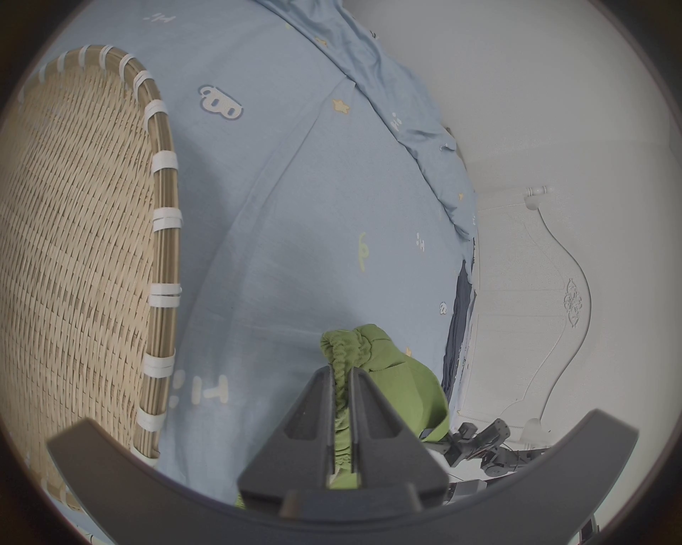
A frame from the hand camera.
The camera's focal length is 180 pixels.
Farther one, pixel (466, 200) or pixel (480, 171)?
Pixel (480, 171)

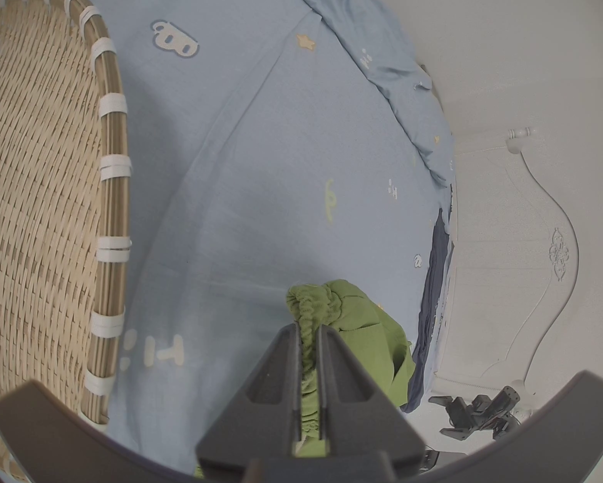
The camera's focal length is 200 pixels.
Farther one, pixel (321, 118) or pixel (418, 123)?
Pixel (418, 123)

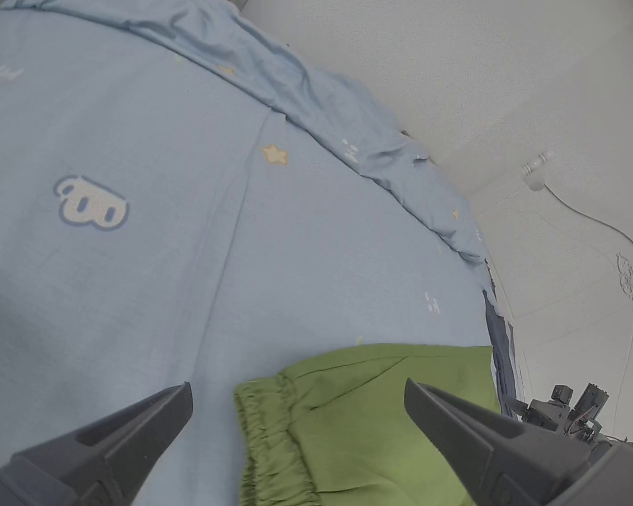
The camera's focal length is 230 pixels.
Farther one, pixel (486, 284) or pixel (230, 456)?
Pixel (486, 284)

